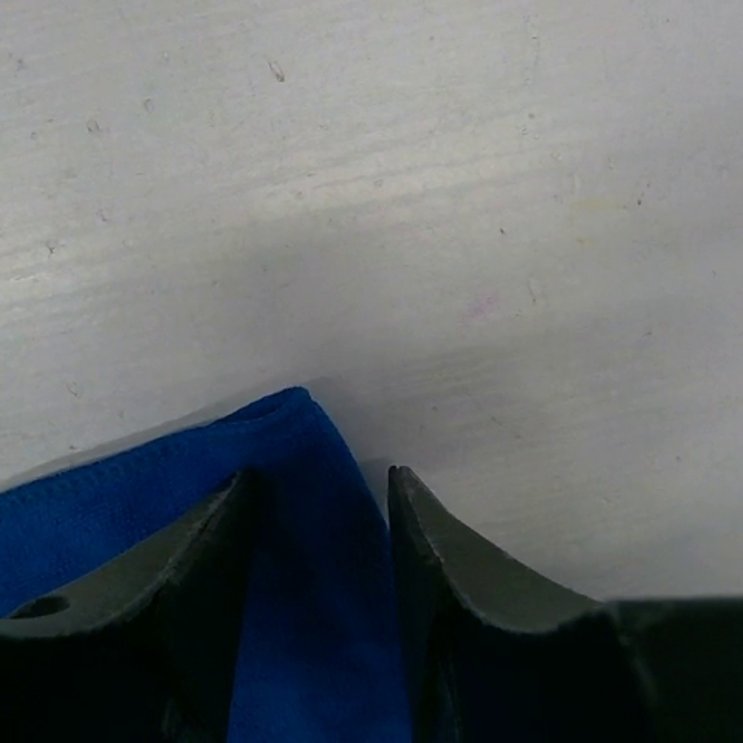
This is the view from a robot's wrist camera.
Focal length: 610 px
how far is the hand from the blue cloth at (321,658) at the finger tips
Measure in inches.
2.1

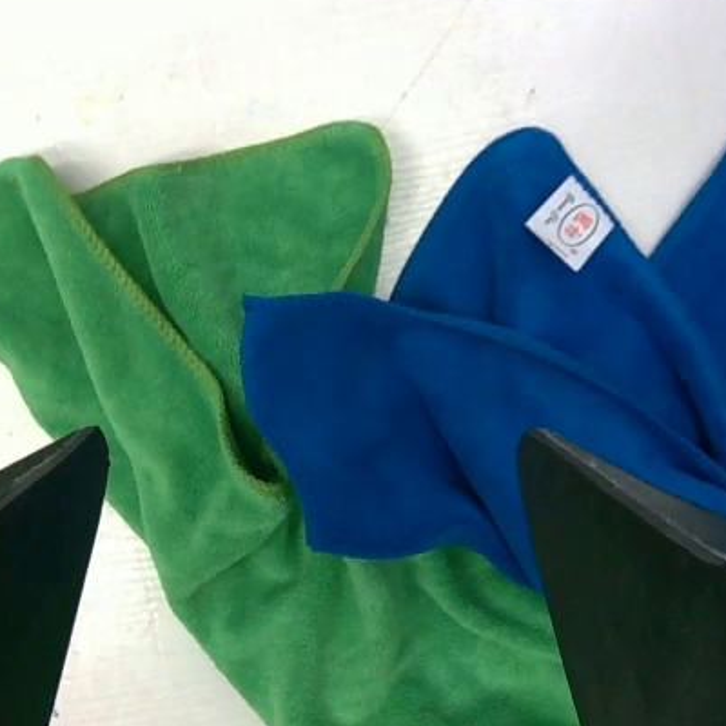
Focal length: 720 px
how far is the hand from the green towel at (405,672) at the finger tips
Measure in inches.
6.6

